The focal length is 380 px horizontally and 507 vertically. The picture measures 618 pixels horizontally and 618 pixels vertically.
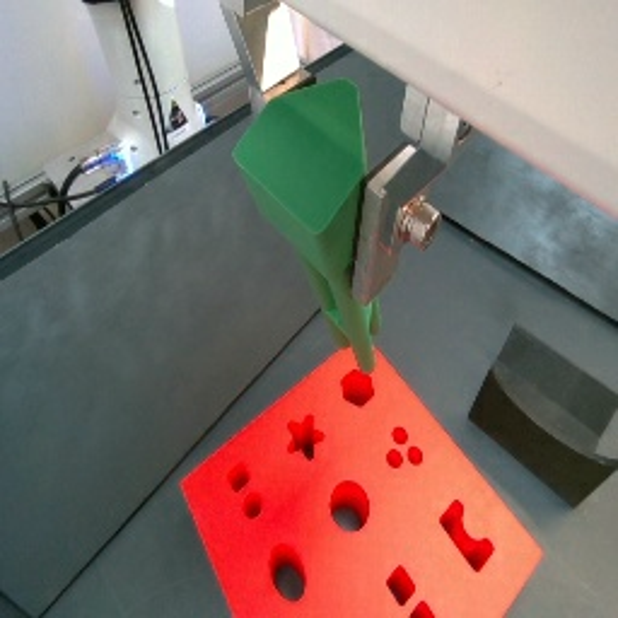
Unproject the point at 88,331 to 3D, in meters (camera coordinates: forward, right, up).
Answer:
(0.367, -0.209, -0.015)

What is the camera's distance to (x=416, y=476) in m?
0.352

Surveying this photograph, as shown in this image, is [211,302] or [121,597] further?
[211,302]

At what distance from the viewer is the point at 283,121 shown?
0.410 feet

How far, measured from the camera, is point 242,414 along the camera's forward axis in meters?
0.444

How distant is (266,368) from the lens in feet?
1.559

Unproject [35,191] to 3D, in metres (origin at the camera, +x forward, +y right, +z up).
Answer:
(0.708, -0.504, 0.170)

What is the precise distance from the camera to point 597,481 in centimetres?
35.0

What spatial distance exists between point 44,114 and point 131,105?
0.366 meters

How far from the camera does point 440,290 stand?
537 mm

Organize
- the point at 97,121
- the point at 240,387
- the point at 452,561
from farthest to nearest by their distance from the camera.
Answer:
the point at 97,121
the point at 240,387
the point at 452,561

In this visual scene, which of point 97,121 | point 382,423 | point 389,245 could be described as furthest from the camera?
point 97,121

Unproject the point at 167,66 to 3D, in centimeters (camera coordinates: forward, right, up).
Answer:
(52.0, -18.6, 25.5)

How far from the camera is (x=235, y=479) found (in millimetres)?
365

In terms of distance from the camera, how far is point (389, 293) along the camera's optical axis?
537 mm

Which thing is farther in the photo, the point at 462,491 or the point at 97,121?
the point at 97,121

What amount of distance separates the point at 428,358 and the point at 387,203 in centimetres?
40.0

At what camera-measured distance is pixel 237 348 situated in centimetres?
45.0

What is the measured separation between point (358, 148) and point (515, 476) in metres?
0.394

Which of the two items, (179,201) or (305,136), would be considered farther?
(179,201)

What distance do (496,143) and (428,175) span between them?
55.4 cm

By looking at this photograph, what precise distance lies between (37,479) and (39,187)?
0.534 m

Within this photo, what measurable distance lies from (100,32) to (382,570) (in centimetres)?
56.9
